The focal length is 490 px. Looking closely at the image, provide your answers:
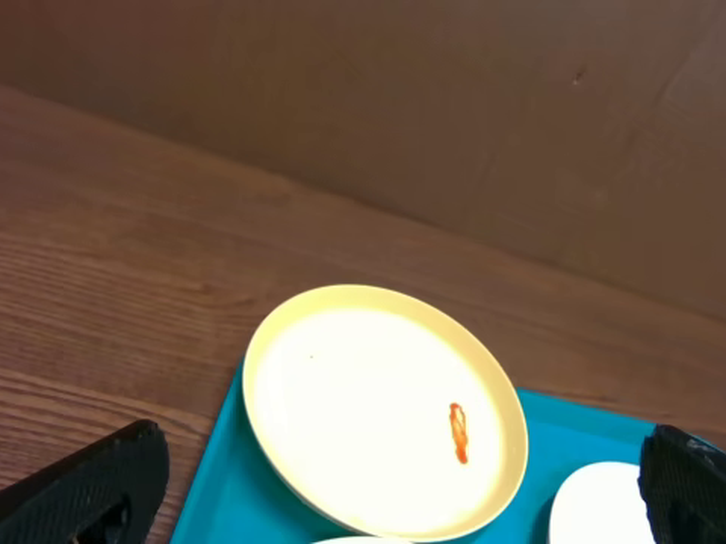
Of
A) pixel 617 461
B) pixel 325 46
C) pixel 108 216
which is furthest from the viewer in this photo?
pixel 325 46

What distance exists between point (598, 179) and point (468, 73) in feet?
0.685

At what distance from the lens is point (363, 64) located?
1.747 feet

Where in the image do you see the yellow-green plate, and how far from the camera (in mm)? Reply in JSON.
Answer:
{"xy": [371, 401], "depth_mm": 319}

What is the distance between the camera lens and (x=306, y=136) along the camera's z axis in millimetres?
581

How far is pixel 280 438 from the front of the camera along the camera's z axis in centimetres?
27.2

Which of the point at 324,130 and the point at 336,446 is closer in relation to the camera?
the point at 336,446

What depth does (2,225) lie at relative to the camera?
37.1 centimetres

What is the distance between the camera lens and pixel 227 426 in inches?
10.68

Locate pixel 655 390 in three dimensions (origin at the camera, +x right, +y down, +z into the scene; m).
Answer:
(0.291, 0.118, 0.463)

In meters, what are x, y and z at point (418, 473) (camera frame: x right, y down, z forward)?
(0.033, 0.119, 0.287)

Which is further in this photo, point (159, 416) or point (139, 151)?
point (139, 151)

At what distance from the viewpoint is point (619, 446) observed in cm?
37.1

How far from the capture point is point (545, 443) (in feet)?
1.152

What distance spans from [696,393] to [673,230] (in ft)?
0.753

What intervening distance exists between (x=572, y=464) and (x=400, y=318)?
0.164 metres

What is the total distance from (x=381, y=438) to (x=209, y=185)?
34.0cm

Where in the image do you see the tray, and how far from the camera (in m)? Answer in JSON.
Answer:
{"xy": [221, 476], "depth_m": 0.255}

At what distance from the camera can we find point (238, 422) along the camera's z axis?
0.284 metres
